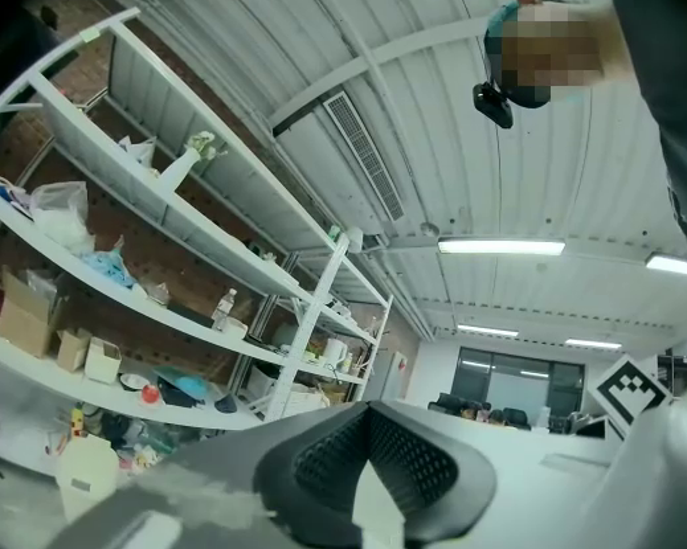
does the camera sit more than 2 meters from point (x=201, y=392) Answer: No
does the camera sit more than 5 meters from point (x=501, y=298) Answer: No
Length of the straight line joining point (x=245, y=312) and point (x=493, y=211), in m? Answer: roughly 2.40 meters
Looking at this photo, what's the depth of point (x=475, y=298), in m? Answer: I'd estimate 3.02 meters.
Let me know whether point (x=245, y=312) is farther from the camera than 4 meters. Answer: No
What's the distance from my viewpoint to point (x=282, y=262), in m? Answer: Close to 1.72 meters.
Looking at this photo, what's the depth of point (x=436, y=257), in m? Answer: Its depth is about 2.60 meters.
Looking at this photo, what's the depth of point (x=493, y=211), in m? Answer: About 1.62 meters.
